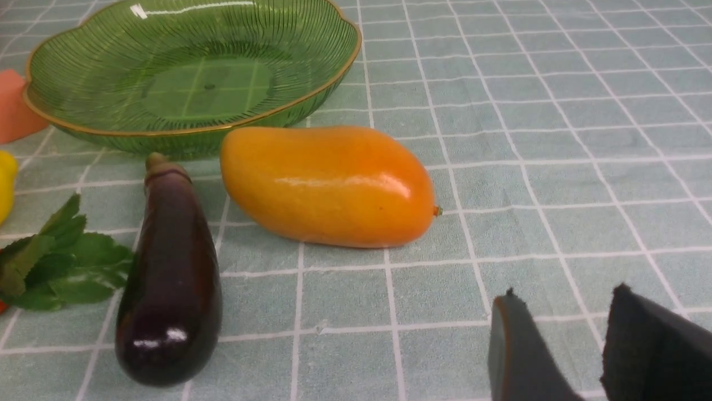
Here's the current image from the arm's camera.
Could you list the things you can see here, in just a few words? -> Green bowl, orange mango-like fruit, eggplant, green leaves, checked cloth, gripper fingers, partly visible yellow and pinkish-orange objects
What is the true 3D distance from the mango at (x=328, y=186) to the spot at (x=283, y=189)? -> ~2.3 centimeters
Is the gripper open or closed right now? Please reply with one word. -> Open
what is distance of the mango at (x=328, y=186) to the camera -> ~25.4 centimeters
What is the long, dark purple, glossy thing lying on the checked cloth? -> An eggplant
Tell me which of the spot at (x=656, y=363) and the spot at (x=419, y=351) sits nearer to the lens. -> the spot at (x=656, y=363)
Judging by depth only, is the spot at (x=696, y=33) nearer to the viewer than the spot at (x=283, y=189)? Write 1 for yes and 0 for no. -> 0
